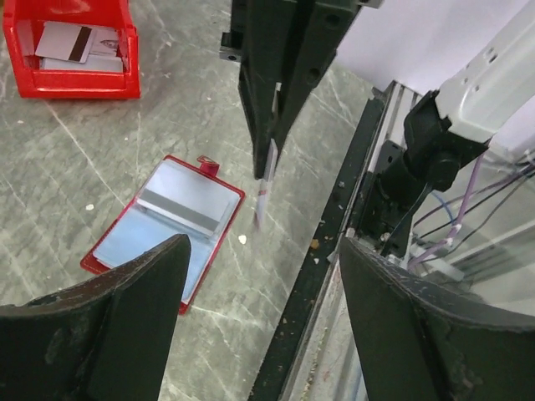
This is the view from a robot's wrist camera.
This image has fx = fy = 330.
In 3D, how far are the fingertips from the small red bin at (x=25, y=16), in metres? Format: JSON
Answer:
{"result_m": 0.419}
